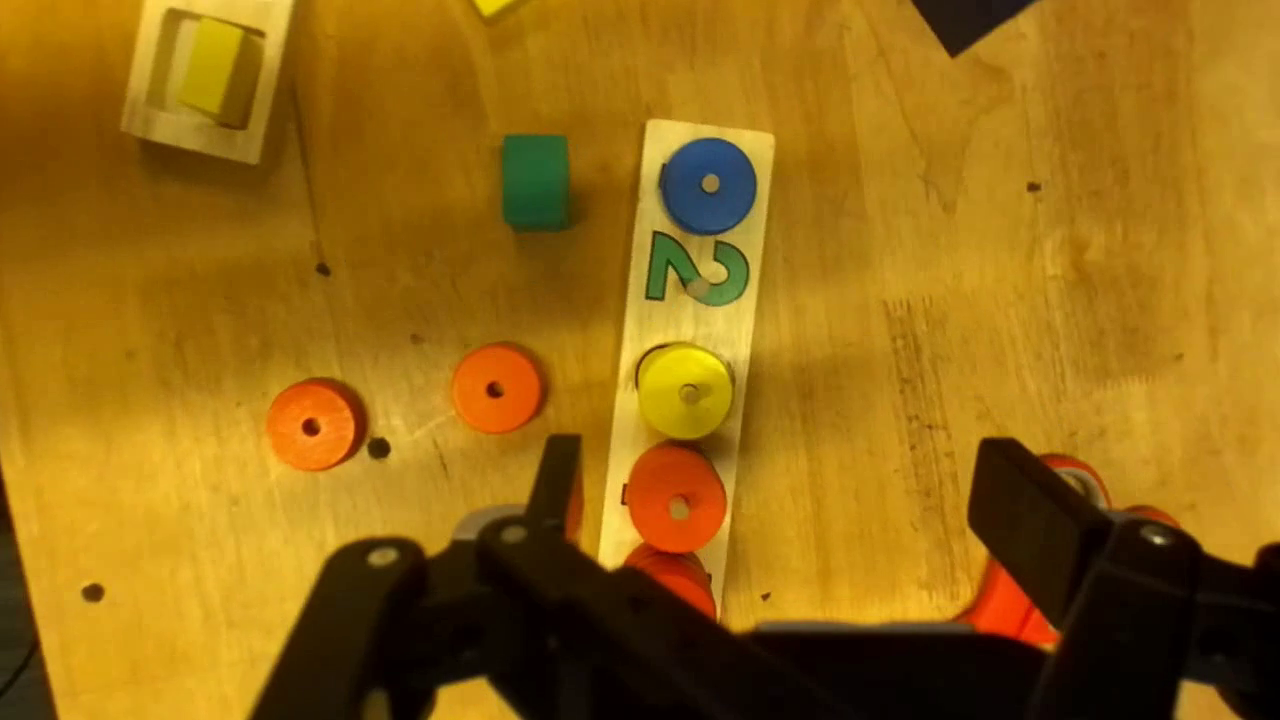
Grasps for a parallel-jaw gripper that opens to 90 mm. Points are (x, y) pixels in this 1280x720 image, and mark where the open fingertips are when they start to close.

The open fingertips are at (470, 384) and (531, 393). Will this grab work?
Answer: No

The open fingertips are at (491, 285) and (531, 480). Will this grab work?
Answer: Yes

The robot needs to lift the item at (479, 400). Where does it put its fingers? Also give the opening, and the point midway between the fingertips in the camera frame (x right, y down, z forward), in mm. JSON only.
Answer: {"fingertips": [[457, 331], [545, 443]], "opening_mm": 59, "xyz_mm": [-59, 10, 305]}

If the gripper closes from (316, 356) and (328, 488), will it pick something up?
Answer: Yes

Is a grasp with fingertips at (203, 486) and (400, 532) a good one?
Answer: No

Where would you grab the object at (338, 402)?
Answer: [[290, 358], [349, 487]]

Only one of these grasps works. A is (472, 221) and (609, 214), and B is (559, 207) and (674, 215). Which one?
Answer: A

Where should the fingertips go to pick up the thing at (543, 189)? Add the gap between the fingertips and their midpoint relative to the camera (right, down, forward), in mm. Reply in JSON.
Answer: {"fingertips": [[481, 189], [598, 191]], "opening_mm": 47, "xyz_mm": [-41, -70, 293]}

